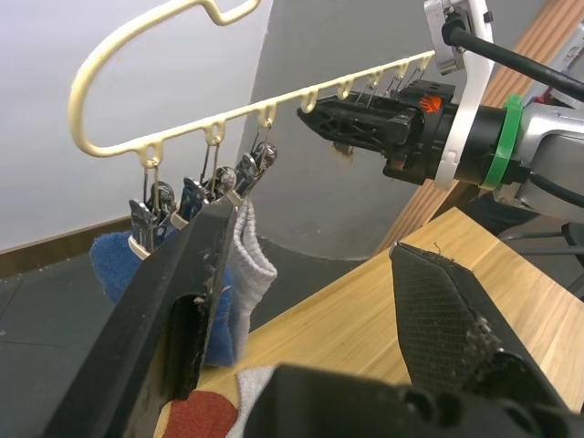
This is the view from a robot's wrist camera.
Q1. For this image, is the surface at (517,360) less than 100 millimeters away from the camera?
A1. yes

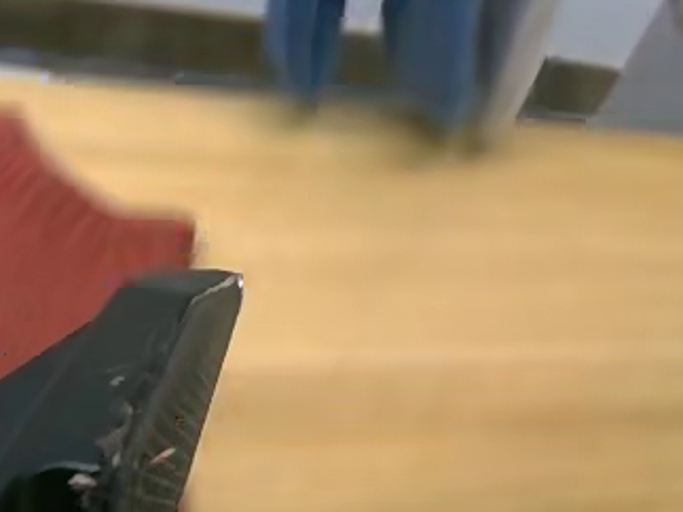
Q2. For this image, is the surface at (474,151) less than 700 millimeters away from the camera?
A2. yes

